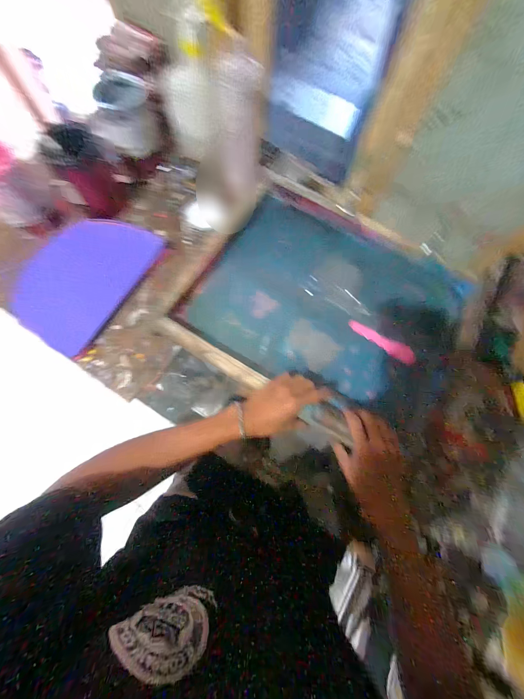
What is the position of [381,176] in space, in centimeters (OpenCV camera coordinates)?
(28.0, -40.5, 60.2)

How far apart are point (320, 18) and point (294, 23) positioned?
17.3 cm

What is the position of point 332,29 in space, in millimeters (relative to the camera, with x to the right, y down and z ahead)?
(465, -2120, 1699)

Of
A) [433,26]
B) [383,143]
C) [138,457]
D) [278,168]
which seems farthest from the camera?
[278,168]

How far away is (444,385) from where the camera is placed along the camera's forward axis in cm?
49.3

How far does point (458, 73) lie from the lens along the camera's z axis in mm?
445

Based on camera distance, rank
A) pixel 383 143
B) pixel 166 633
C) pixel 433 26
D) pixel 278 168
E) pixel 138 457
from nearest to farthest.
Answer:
pixel 166 633 → pixel 138 457 → pixel 433 26 → pixel 383 143 → pixel 278 168

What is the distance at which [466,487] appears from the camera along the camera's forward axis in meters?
0.455

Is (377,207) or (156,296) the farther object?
(377,207)

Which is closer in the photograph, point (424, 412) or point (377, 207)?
point (424, 412)

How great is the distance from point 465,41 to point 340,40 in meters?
2.070

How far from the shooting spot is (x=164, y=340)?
1.657 ft

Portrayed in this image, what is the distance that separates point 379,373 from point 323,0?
2.532 m

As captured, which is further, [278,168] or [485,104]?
[278,168]

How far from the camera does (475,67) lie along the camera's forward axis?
428 mm

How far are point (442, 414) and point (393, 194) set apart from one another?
50.3cm

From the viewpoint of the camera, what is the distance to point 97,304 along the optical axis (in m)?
0.573

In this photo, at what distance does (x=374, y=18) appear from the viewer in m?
1.614

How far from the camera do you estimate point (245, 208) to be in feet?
2.138

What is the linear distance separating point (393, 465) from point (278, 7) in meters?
2.704

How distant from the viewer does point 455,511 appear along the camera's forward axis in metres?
0.445

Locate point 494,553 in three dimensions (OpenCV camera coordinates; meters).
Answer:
(0.383, 0.337, 0.424)

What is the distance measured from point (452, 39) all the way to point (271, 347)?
597mm
